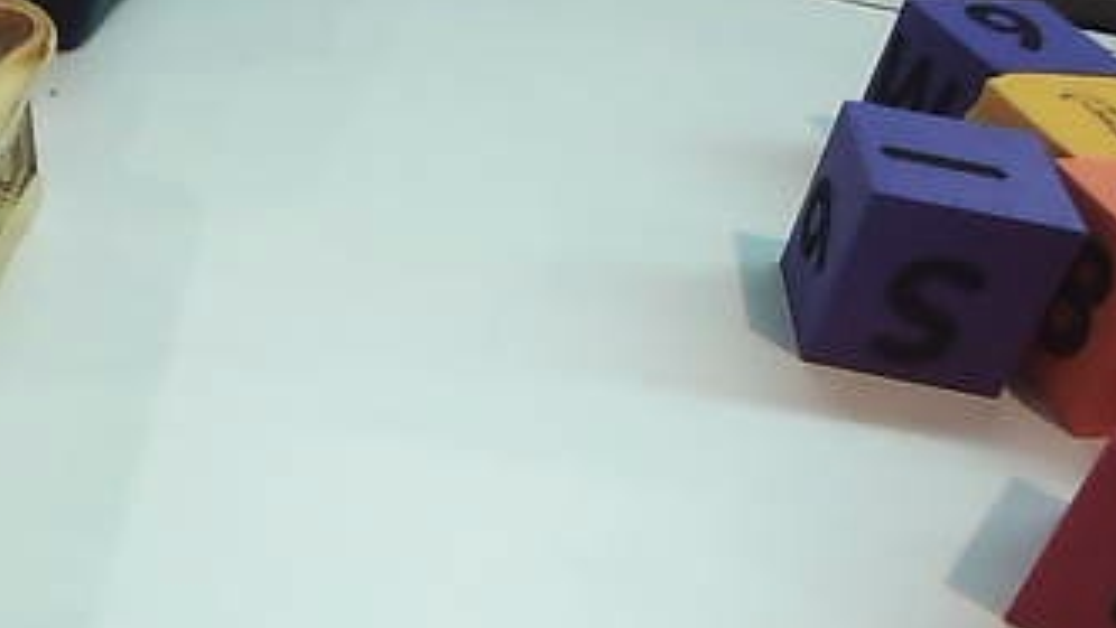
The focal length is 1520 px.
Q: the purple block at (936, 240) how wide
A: 6.5cm
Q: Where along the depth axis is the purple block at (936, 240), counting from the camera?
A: 36.3cm
